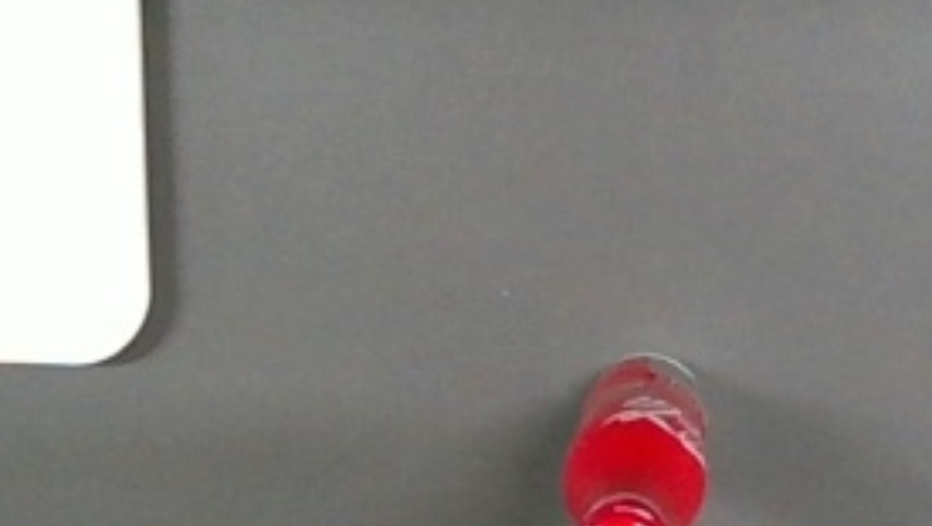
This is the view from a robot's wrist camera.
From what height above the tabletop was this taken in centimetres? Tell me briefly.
The lens's height over the tabletop is 56.3 cm.
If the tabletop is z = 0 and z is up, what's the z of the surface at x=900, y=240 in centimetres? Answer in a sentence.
Measured up from the tabletop, the surface at x=900, y=240 is at 0.0 cm.
